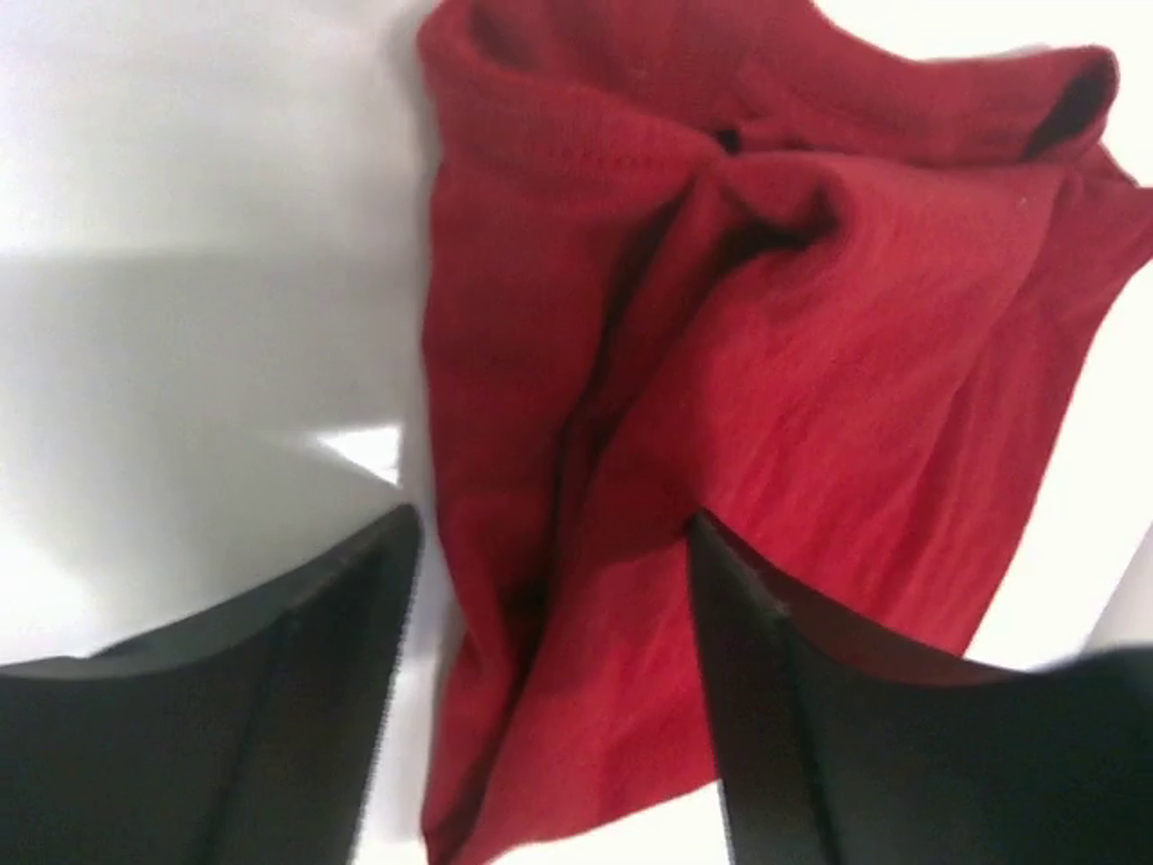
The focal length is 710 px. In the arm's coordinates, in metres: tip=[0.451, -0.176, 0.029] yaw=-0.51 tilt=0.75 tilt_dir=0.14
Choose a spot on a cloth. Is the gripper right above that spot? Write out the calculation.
Cloth: at (775, 274)
Where the gripper would land: (538, 511)
Offset right in the picture: about 0.046 m
Offset up in the picture: about 0.047 m
Picture right, in the arm's axes = (cos(yaw), sin(yaw)) = (cos(-0.51), sin(-0.51)) = (0.873, -0.488)
Picture up, in the arm's axes = (-sin(yaw), cos(yaw)) = (0.488, 0.873)
Move = offset right * picture right + offset up * picture up = 0.046 * (0.873, -0.488) + 0.047 * (0.488, 0.873) = (0.063, 0.019) m
New position = tip + move = (0.451, -0.176) + (0.063, 0.019) = (0.514, -0.157) m
Distance to move = sqrt(0.063^2 + 0.019^2) = 0.066 m
Lined up (within 0.02 m)? 0.066 >= 0.02, so no
